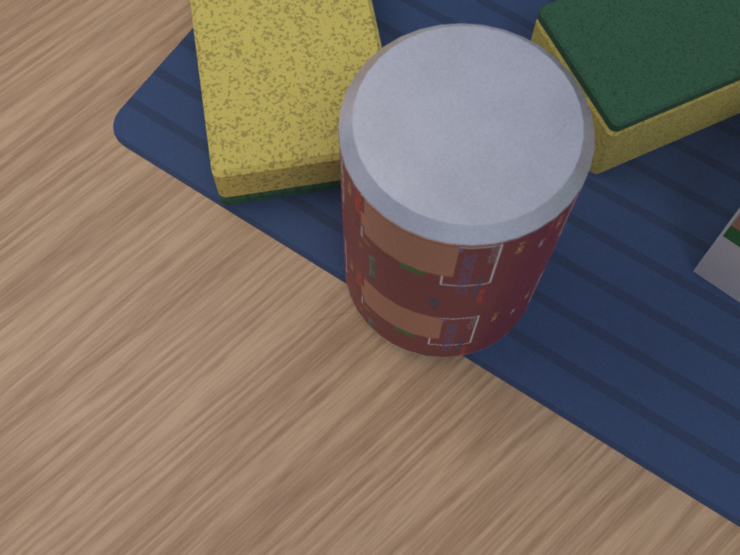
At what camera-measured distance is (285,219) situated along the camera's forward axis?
14.81 inches

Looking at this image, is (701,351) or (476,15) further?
(476,15)

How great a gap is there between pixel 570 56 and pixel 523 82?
9.8cm

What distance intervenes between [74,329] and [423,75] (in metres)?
0.17

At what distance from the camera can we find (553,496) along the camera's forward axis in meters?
0.34

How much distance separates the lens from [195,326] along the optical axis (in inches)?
14.13

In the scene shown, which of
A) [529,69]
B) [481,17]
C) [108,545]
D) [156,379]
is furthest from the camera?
[481,17]

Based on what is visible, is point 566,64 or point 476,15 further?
point 476,15

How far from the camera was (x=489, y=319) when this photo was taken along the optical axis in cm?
31.8

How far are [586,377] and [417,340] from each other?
0.07 metres

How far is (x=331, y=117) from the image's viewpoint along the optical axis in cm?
36.4

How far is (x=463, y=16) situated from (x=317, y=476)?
212mm

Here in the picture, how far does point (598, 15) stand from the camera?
36.7cm

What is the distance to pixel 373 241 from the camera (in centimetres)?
28.1

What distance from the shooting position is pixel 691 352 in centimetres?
35.6

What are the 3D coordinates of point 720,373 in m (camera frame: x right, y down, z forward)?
(0.132, 0.036, 0.353)

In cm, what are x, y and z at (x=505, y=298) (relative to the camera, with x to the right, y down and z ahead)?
(4.4, 0.7, 30.4)
